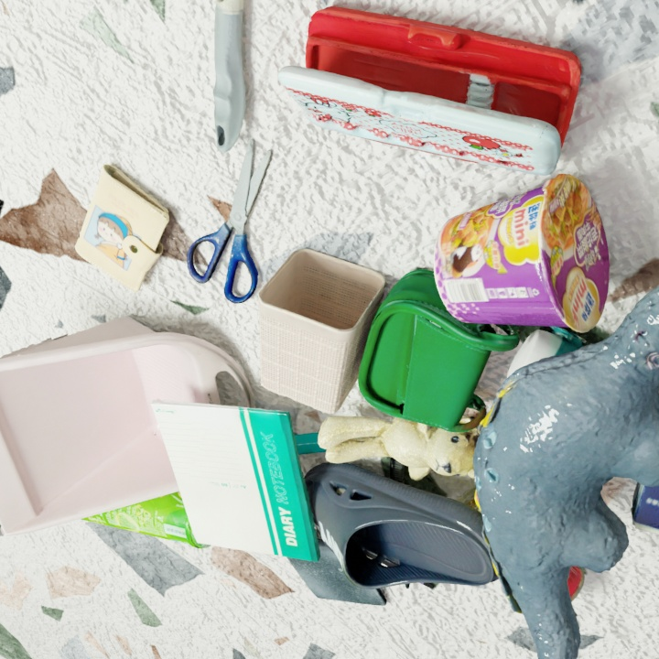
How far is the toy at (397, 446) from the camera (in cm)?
79.6
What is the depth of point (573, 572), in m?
0.789
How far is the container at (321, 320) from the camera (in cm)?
75.0
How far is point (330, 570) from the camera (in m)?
0.974
